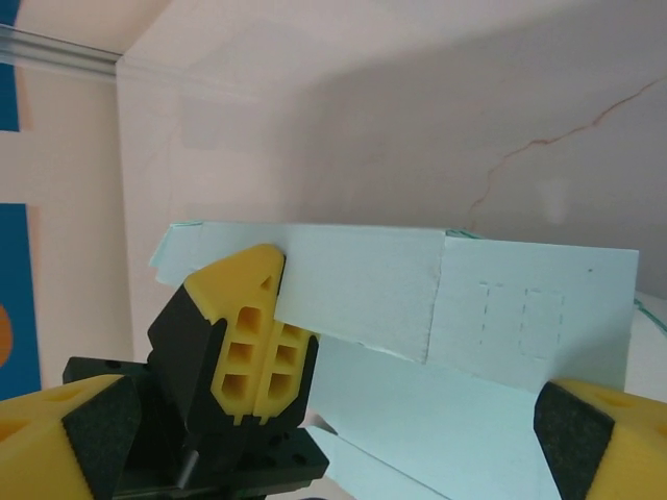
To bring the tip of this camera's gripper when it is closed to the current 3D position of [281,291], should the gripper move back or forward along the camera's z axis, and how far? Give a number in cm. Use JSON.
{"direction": "forward", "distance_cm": 6.3}

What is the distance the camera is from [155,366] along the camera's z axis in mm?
170

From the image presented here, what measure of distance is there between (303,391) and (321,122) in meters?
0.20

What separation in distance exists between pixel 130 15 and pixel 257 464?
599 mm

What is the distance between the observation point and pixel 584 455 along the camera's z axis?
0.255ft

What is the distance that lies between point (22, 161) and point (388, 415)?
673mm

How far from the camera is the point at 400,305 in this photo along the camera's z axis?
117 mm

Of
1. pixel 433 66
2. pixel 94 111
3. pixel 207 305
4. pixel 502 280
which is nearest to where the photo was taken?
pixel 502 280

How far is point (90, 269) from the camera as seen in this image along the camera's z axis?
0.69m

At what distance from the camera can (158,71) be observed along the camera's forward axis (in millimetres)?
525

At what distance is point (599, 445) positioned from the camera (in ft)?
0.24

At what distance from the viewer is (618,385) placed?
0.08 meters

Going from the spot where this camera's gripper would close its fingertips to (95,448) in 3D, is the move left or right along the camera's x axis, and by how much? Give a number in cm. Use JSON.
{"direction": "left", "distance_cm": 4.8}

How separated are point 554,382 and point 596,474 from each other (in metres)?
0.02

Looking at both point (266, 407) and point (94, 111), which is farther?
point (94, 111)

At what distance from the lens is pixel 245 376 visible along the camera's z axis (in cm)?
15.1

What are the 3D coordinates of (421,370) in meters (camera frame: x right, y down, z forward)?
(0.054, 0.072, 0.245)

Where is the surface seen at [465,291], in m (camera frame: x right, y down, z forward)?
(0.034, 0.011, 0.105)

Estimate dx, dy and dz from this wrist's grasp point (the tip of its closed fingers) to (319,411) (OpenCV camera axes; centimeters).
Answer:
(-1.1, 9.3, 22.6)

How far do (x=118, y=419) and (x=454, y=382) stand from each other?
18.6cm

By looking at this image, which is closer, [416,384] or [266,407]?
[266,407]

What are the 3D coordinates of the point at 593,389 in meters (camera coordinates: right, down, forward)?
(0.053, 0.028, 0.082)

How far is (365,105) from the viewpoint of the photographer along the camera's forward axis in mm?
266

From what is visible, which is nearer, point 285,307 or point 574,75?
point 285,307

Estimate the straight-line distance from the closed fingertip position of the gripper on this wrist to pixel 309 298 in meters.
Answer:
0.05

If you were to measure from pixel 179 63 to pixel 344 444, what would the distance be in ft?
1.46

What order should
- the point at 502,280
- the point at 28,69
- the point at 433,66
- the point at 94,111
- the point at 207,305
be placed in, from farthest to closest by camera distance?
1. the point at 94,111
2. the point at 28,69
3. the point at 433,66
4. the point at 207,305
5. the point at 502,280
